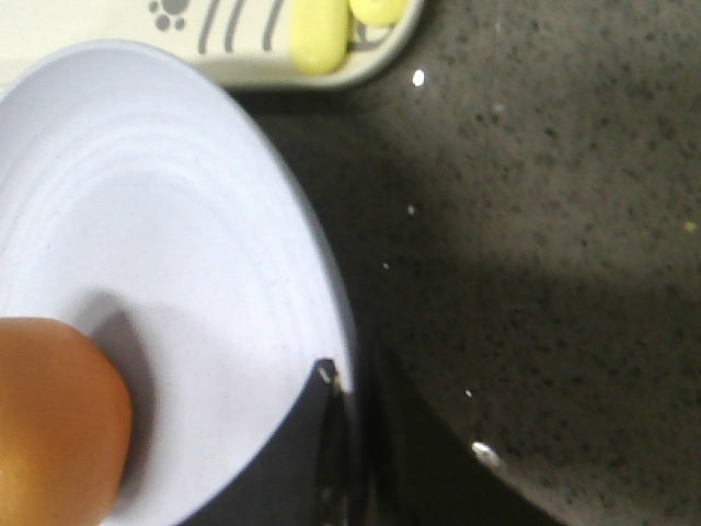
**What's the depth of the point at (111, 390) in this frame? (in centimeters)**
17 centimeters

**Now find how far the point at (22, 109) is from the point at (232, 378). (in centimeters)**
12 centimeters

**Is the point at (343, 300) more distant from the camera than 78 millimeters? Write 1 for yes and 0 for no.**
1

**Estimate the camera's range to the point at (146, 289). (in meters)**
0.18 meters

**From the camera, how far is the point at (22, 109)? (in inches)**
7 inches

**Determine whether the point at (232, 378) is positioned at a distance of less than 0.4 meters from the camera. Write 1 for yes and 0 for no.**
1

